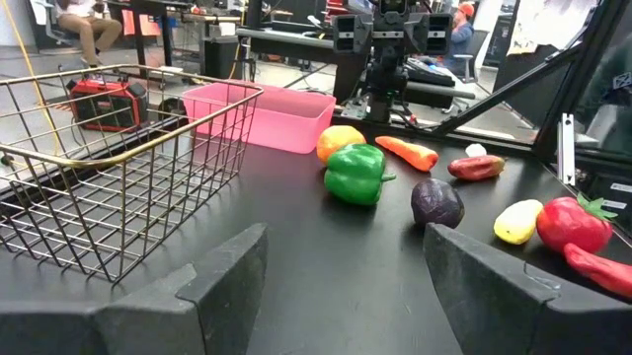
Which lies nearer to the arm's fingertips, the green pepper at pixel (356, 164) or the red pepper at pixel (608, 272)?
The green pepper is the closer one.
